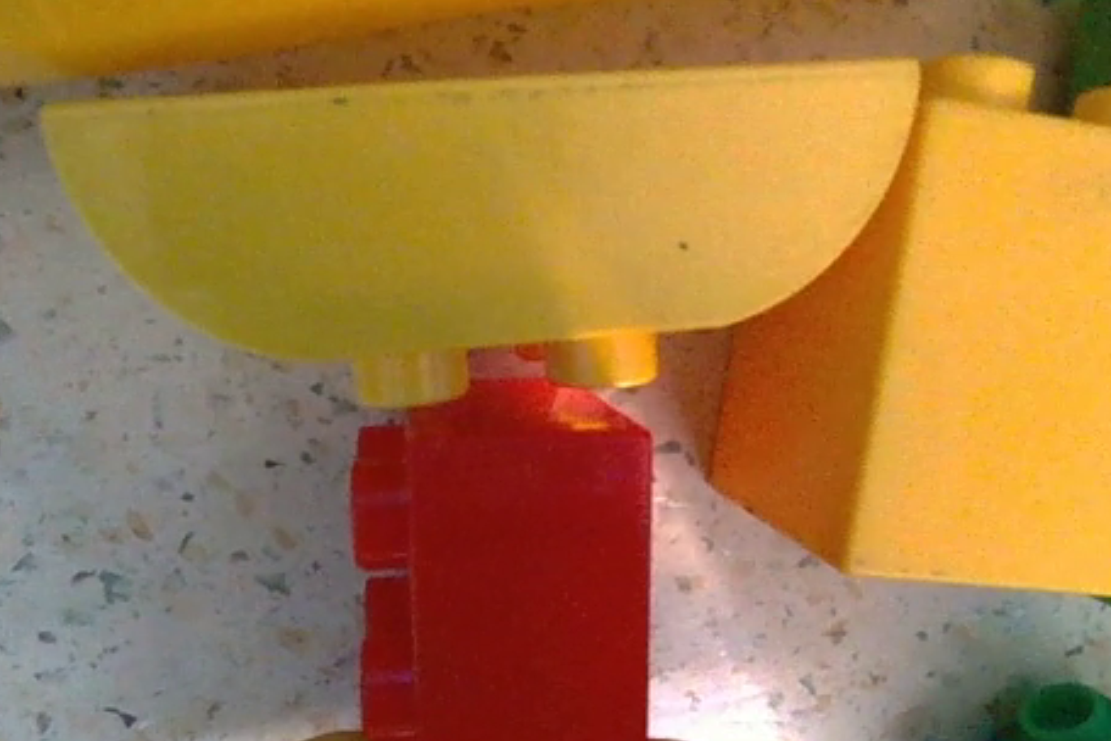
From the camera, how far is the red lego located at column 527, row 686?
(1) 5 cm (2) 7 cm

(2) 7 cm

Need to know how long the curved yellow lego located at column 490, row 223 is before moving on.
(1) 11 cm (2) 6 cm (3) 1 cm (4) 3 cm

(2) 6 cm

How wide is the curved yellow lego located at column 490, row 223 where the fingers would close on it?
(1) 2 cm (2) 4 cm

(1) 2 cm

